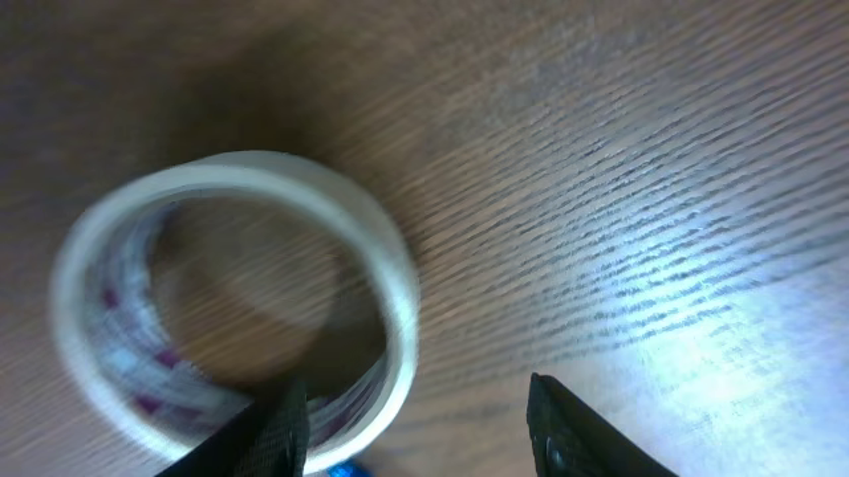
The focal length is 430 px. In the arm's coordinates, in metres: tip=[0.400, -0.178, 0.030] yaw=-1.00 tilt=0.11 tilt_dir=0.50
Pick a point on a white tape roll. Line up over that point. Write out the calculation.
White tape roll: pixel (149, 391)
Spot straight below the gripper: (419, 356)
Gap right in the picture ≈ -0.078 m
Gap up in the picture ≈ -0.019 m
Picture right, in the arm's axes = (cos(yaw), sin(yaw)) = (cos(-1.00), sin(-1.00)) = (0.540, -0.841)
Picture up, in the arm's axes = (-sin(yaw), cos(yaw)) = (0.841, 0.540)
Move = gap right × picture right + gap up × picture up = -0.078 × (0.540, -0.841) + (-0.019) × (0.841, 0.540) = (-0.058, 0.055) m
New position = tip + move = (0.400, -0.178) + (-0.058, 0.055) = (0.342, -0.123) m
Distance to move = √((-0.058)² + 0.055²) = 0.080 m
Already lined up (within 0.02 m)? 0.080 ≥ 0.02, so no
